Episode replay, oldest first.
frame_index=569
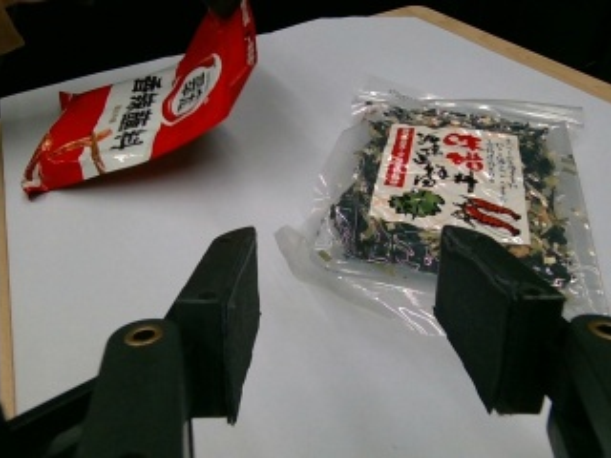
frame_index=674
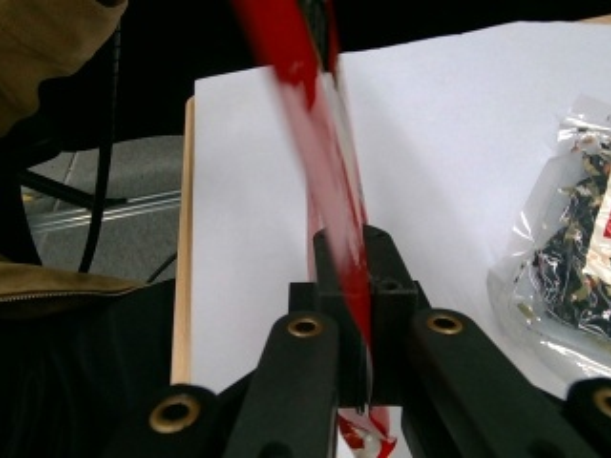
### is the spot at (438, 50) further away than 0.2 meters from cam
Yes

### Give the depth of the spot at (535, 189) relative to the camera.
0.288 meters

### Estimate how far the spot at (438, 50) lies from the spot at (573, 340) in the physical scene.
0.371 meters

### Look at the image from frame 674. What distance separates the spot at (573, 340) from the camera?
0.194 meters

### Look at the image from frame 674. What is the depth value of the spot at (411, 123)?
0.368 meters

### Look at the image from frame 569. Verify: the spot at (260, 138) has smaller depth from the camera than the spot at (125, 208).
No

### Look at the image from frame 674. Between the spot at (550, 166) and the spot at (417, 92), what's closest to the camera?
The spot at (550, 166)

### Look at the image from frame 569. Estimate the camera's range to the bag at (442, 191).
0.279 meters

